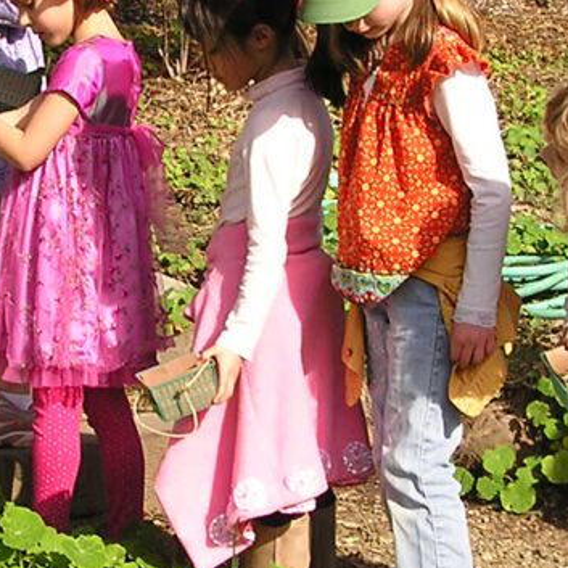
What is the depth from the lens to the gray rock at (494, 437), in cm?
480.1
